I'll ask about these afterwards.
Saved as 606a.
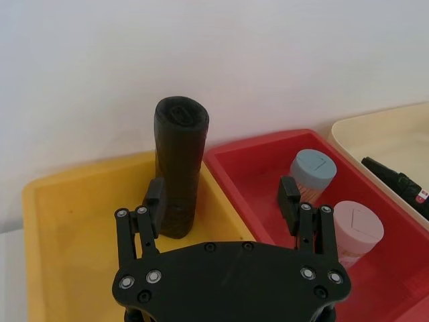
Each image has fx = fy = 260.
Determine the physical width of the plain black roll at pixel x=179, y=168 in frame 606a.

1.6 in.

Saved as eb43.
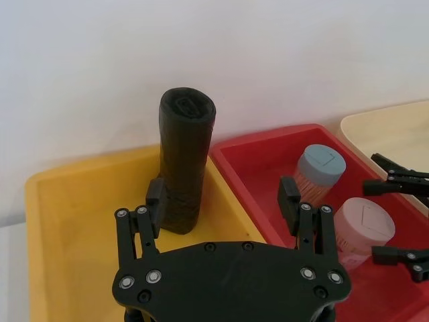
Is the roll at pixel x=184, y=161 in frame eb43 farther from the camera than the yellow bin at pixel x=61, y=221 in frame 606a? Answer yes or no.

No.

